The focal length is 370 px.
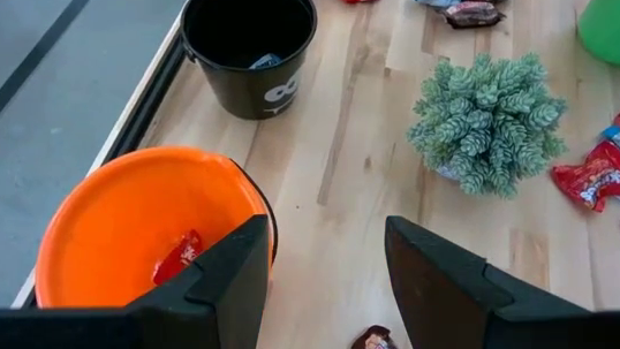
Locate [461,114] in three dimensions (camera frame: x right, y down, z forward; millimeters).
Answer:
(143, -57, 357)

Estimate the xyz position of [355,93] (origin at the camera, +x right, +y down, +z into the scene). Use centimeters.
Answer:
(6.0, -10.8, 50.1)

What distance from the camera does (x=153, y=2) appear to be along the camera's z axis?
1703 millimetres

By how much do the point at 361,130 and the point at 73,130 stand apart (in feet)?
4.426

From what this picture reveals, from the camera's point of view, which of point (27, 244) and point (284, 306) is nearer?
point (284, 306)

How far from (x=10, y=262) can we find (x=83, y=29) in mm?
1043

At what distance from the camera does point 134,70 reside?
5.015ft

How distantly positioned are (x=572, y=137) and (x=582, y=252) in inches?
6.03

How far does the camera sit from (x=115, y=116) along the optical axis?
1427mm

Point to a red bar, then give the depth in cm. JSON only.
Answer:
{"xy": [176, 257], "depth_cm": 36.9}

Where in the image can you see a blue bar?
(264, 62)

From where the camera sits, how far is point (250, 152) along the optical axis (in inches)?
17.96

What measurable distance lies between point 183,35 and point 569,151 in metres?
0.485

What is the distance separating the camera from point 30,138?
137.4cm

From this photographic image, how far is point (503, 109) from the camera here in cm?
35.0

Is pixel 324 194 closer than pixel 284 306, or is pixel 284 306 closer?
pixel 284 306

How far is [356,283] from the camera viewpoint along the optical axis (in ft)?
1.306

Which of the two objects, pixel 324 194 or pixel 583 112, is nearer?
pixel 324 194

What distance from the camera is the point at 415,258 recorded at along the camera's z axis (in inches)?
3.39
